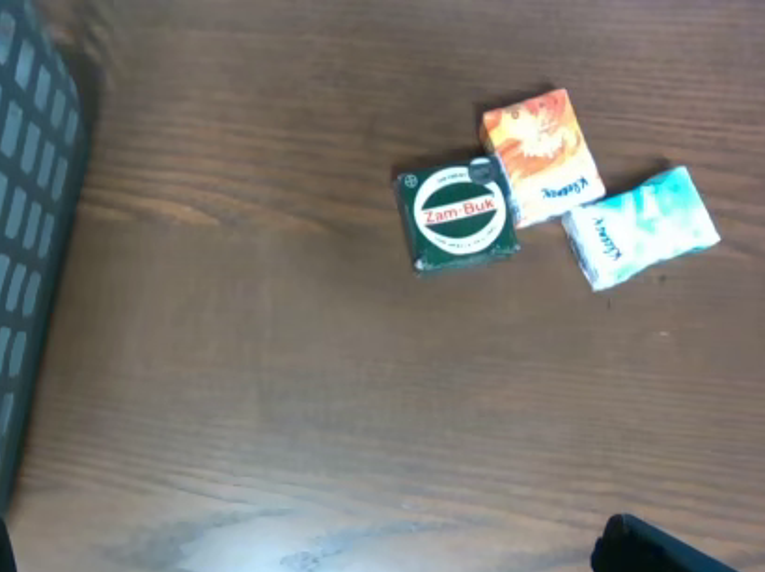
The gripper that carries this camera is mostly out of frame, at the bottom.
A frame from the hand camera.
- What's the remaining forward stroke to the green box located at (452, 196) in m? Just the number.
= 0.302
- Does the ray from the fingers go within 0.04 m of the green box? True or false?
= false
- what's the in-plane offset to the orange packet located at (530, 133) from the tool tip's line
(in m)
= right: 0.143 / up: 0.021
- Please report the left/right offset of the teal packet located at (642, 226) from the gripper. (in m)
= right: 0.203
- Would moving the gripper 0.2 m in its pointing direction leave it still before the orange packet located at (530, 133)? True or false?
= true
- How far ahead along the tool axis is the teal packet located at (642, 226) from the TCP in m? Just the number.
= 0.277
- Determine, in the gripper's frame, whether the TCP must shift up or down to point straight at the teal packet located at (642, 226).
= down
